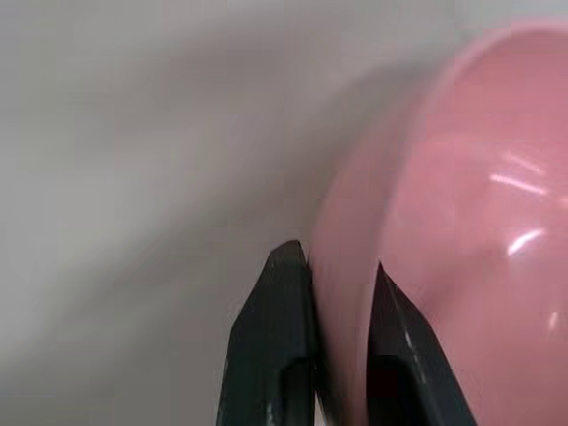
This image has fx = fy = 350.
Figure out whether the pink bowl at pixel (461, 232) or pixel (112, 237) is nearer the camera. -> The nearer one is pixel (112, 237).
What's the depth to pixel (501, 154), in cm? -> I'd estimate 13.3 centimetres.
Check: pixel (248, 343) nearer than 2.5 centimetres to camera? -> no
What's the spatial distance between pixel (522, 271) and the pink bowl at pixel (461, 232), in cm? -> Around 3.5 centimetres, point to point.
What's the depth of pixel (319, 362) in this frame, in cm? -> Pixel (319, 362) sits about 6.8 centimetres away.
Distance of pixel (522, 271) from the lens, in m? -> Looks like 0.144 metres.
